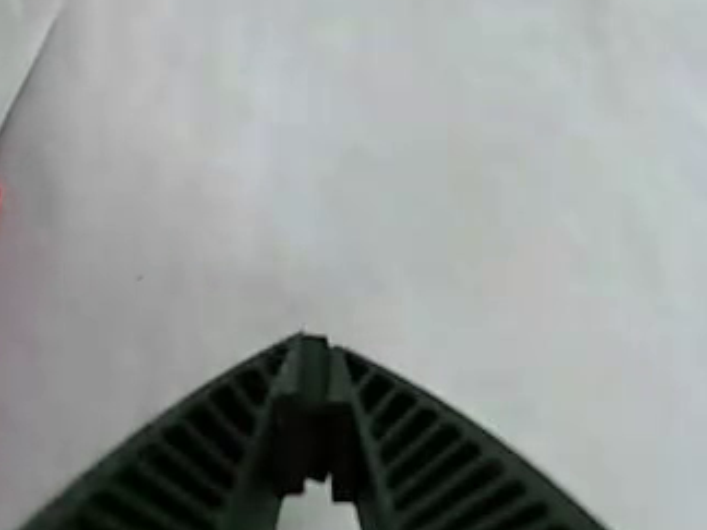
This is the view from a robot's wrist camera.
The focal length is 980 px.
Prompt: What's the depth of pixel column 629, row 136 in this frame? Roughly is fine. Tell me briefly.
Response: Around 14 cm.

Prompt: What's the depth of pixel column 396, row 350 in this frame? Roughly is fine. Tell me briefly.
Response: Around 14 cm.

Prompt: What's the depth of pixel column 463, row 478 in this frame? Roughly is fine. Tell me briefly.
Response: Around 10 cm.

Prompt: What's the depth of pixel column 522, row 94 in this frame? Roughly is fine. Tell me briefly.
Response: Around 14 cm.

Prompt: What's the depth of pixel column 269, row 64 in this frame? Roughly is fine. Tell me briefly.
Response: Around 15 cm.

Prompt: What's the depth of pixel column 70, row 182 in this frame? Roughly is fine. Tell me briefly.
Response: Around 16 cm.

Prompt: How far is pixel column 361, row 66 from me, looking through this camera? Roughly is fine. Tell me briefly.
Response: Looks like 15 cm.

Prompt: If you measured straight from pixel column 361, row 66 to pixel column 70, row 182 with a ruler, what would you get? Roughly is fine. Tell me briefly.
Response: approx 5 cm

